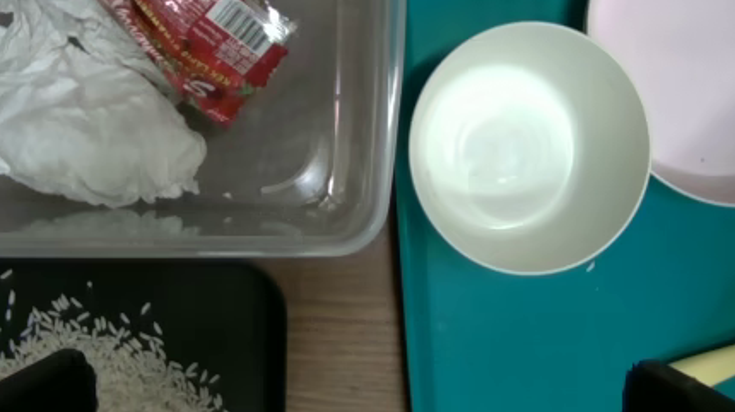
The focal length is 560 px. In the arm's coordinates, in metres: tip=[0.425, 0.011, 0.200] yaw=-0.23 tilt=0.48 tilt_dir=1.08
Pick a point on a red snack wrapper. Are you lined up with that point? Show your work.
Red snack wrapper: pixel (212, 35)
Where the gripper would land: (307, 251)
Gap right in the image ≈ -0.047 m
Gap up in the image ≈ 0.106 m
Image right, in the arm's axes = (cos(yaw), sin(yaw)) = (cos(-0.23), sin(-0.23)) = (0.974, -0.228)
Image up, in the arm's axes = (-sin(yaw), cos(yaw)) = (0.228, 0.974)
Move = gap right × image right + gap up × image up = -0.047 × (0.974, -0.228) + 0.106 × (0.228, 0.974) = (-0.022, 0.114) m
New position = tip + move = (0.425, 0.011) + (-0.022, 0.114) = (0.403, 0.125) m
Distance to move = √((-0.022)² + 0.114²) = 0.116 m
Lined up (within 0.02 m)? 0.116 ≥ 0.02, so no
